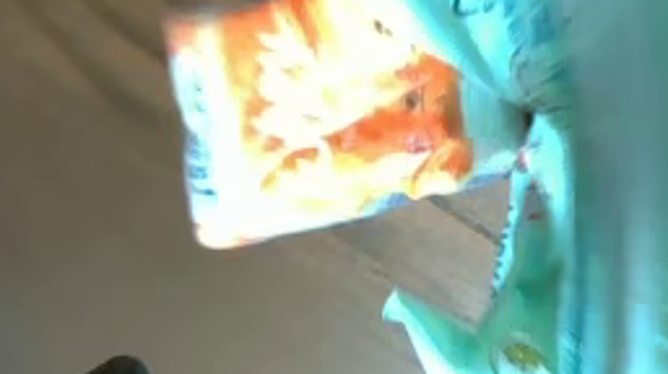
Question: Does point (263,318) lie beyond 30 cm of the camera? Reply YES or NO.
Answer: NO.

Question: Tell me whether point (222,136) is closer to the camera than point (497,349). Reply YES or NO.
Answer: NO.

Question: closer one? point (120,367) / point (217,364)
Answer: Point (120,367).

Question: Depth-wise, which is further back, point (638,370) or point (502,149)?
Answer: Point (502,149).

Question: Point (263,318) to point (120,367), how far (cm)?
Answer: 13.3 cm.

